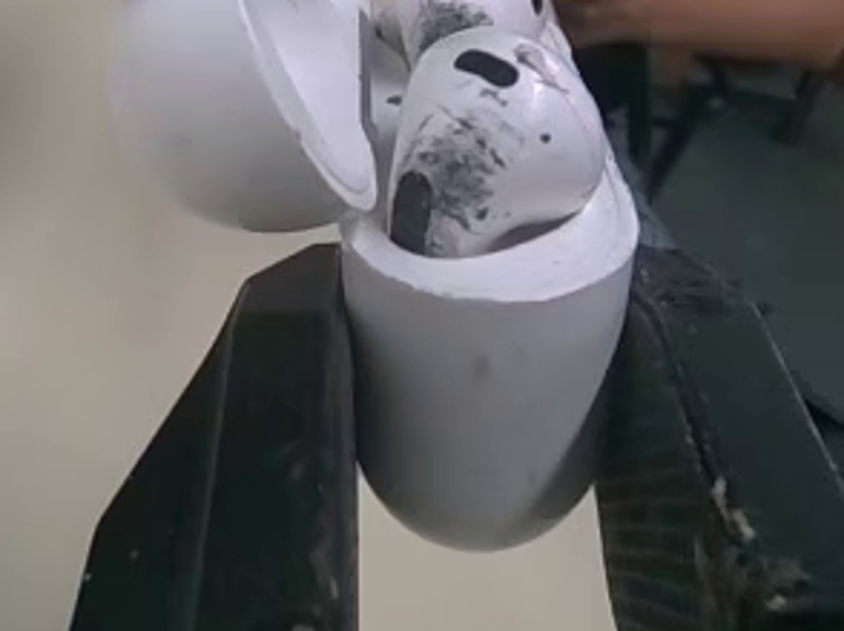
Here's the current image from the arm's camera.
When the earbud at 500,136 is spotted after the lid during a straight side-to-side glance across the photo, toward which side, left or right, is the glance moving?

Right.

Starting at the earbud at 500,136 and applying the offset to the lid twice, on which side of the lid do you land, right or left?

Left.

